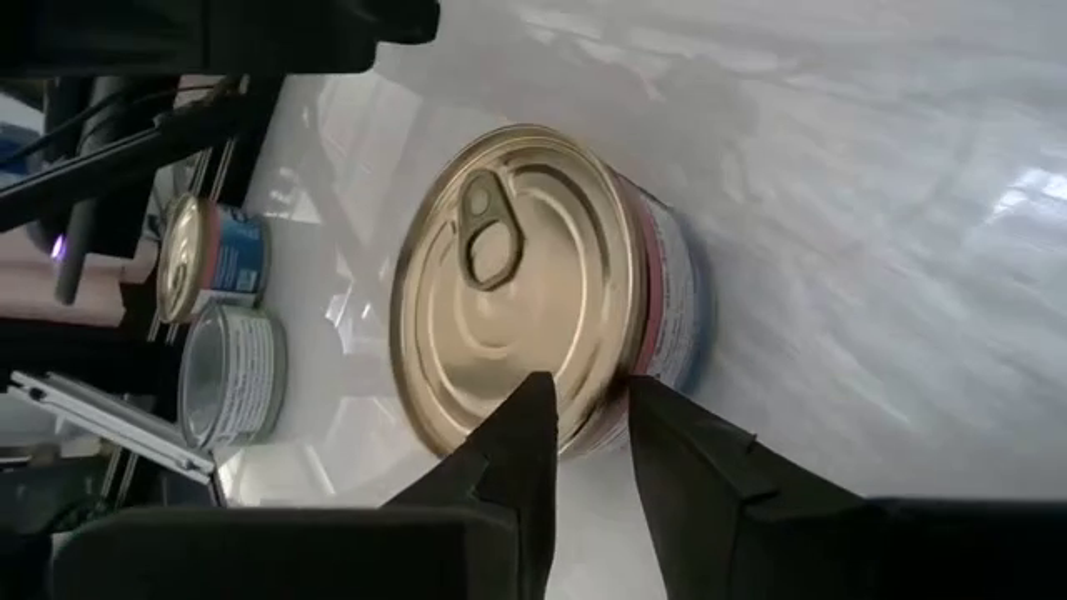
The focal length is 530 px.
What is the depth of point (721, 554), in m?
0.065
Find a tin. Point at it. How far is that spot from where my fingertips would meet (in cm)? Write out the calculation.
Where the fingertips would meet: at (591, 392), depth ≈ 10.9 cm
Tin: at (546, 277), depth ≈ 12.2 cm
Forward = object depth - fingertip depth = 12.2 - 10.9 = 1.3 cm
Right of the fingertips ≈ -0.9 cm
Down from the fingertips ≈ -2.4 cm
Distance = √(forward² + right² + down²) = √(1.3² + (-0.9)² + (-2.4)²) = 2.9 cm
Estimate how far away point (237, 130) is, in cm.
38.5
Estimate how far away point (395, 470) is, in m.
0.226
